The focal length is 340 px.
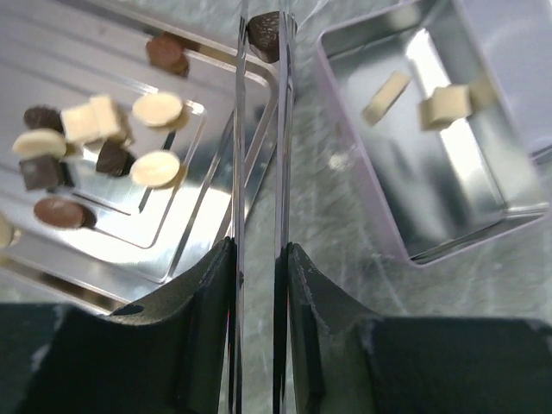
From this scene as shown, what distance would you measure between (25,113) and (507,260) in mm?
424

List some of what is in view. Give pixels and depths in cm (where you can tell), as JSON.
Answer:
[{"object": "dark brown chocolate", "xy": [266, 34]}, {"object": "tin", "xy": [362, 172], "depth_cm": 25.6}, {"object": "tray", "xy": [103, 250], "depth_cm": 28.3}]

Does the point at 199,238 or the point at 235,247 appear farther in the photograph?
the point at 199,238

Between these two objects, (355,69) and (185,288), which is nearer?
(185,288)

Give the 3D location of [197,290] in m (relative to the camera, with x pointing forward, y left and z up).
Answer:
(0.090, 0.021, -0.022)

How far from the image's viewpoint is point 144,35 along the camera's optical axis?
299mm

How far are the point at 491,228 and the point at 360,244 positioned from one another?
10.7 centimetres

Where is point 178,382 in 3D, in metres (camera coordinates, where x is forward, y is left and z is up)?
(0.067, 0.019, -0.035)

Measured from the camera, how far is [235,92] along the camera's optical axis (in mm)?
293

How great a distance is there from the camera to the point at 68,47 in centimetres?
29.8

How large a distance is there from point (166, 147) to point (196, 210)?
0.200ft

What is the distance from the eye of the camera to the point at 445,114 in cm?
28.0

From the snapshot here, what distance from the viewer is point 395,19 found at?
0.903 ft

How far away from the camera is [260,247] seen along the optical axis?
285 millimetres

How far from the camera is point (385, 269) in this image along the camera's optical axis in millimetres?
285

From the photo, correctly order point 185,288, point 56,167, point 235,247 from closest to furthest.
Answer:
point 185,288 < point 235,247 < point 56,167

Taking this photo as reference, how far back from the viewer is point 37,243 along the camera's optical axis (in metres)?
0.282

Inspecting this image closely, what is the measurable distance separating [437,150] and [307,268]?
237 mm
